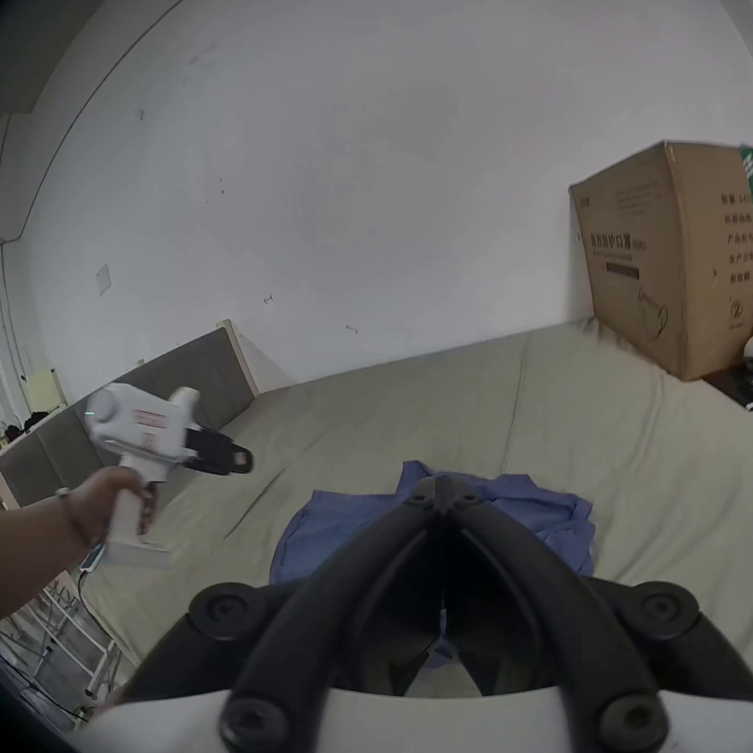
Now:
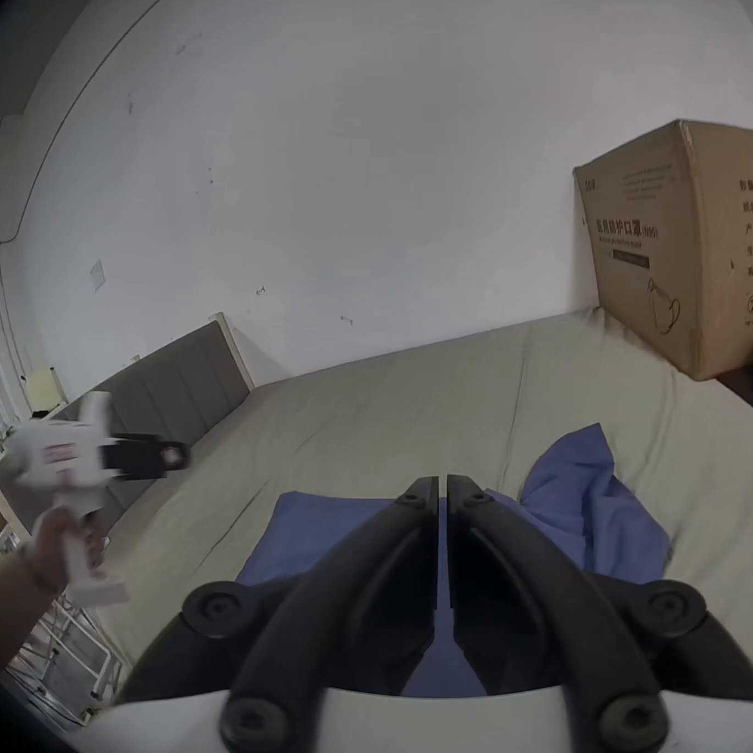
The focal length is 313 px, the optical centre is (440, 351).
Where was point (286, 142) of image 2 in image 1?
[294, 157]
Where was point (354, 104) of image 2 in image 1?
[360, 122]
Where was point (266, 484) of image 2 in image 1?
[274, 483]
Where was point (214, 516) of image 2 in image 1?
[222, 513]
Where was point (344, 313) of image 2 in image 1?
[348, 323]
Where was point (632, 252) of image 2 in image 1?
[624, 264]
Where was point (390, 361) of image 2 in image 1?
[392, 370]
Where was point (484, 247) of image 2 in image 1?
[484, 261]
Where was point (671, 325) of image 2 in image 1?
[659, 331]
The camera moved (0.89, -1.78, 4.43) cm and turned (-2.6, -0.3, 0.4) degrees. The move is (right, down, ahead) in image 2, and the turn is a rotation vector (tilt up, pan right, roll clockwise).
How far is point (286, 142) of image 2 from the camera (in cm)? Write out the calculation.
Same point in image 1: (294, 157)
Lens distortion: too large to triangulate
Depth ≈ 91.3 cm
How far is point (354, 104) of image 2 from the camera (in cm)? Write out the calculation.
Same point in image 1: (360, 122)
Lens distortion: too large to triangulate
Depth ≈ 85.4 cm
